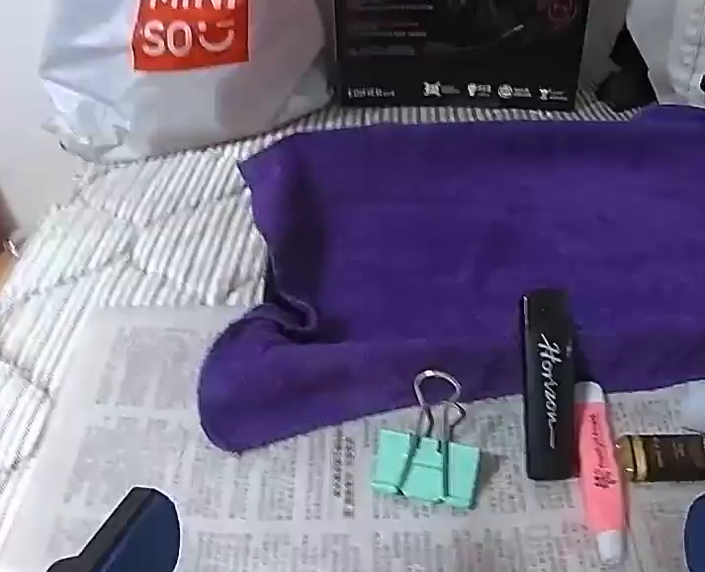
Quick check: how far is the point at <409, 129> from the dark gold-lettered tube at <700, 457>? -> 10.9 inches
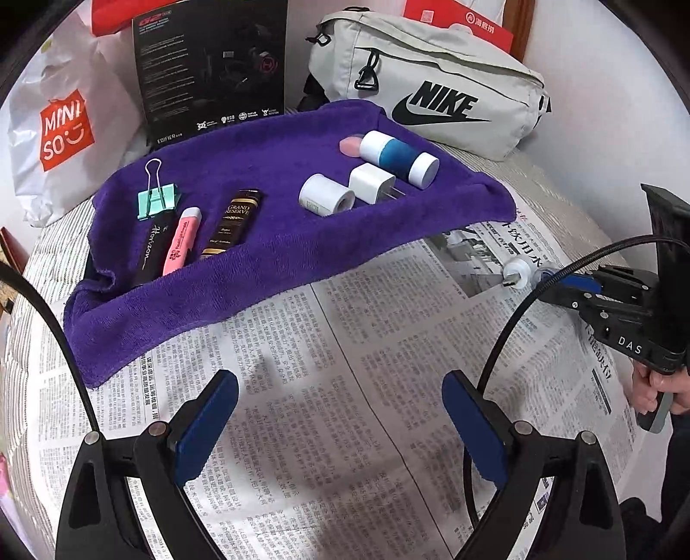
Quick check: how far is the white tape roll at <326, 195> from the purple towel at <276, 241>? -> 2.4 inches
